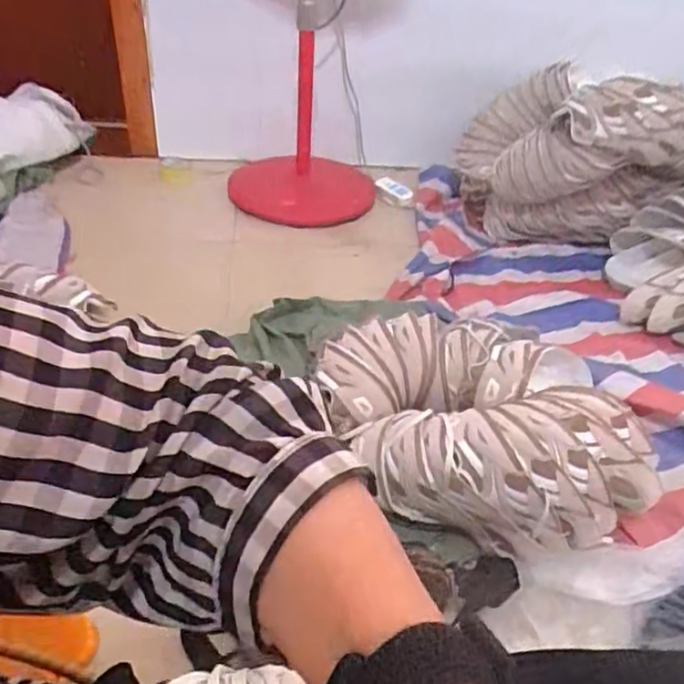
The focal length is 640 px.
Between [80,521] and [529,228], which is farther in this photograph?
[529,228]

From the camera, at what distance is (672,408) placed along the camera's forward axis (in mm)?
1151

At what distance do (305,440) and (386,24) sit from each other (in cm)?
196.6

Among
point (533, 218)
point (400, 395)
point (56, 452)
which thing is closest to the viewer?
point (56, 452)

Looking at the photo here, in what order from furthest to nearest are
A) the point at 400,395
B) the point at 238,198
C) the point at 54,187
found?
the point at 54,187 → the point at 238,198 → the point at 400,395

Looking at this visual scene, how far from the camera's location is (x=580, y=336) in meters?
1.409

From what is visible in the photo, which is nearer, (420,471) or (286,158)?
(420,471)

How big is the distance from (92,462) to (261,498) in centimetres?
6.2

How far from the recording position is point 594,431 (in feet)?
2.921

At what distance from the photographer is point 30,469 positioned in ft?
0.694

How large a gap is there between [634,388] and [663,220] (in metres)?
0.552

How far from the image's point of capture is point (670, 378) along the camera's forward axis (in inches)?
49.73

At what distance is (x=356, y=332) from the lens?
3.543 ft

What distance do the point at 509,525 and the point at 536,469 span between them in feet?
0.312

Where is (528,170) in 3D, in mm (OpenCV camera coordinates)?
(447, -412, 1524)

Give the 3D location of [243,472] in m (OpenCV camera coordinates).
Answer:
(-0.036, 0.047, 0.230)

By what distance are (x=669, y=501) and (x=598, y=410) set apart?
0.265m

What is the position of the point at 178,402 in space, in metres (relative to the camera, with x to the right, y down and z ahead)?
(-0.065, 0.024, 0.252)

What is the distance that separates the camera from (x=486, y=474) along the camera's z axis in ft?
2.770

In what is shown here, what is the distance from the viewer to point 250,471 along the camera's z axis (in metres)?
0.229

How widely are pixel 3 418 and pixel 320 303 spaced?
1216 millimetres

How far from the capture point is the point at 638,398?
3.794ft

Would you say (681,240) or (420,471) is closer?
(420,471)
